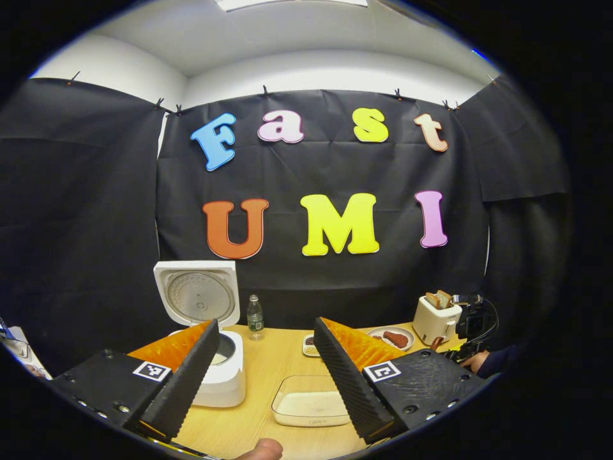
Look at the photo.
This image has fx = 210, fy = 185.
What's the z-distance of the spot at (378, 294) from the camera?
Approx. 80.5 cm

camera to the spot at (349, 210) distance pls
Approx. 82.2 cm

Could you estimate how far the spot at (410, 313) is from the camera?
Approx. 80.3 cm

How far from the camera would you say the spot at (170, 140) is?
Approx. 80.5 cm

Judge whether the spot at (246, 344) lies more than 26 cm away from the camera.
Yes

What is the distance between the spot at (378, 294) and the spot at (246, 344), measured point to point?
Approx. 58.0 cm

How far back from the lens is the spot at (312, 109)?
Approx. 82.2 cm

